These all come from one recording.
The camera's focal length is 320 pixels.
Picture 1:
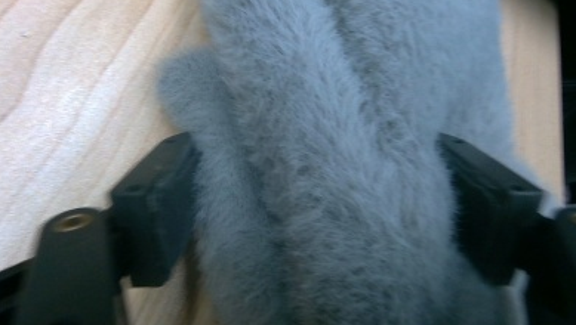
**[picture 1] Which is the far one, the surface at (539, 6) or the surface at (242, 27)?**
surface at (539, 6)

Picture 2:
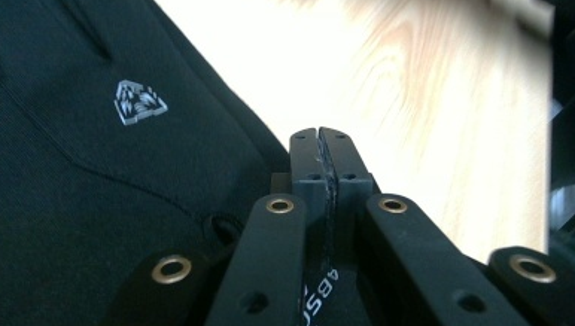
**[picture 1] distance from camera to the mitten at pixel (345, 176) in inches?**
3.3

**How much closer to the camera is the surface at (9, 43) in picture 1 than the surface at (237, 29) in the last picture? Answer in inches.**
2.4

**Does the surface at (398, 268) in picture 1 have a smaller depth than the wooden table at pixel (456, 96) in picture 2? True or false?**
True

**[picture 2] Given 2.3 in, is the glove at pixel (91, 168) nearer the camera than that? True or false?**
False

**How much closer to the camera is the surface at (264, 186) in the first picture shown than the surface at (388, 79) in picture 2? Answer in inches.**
3.5

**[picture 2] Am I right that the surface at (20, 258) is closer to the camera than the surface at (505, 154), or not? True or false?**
True

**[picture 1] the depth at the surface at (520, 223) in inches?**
2.7

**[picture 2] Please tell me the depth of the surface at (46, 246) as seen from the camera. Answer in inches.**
3.6

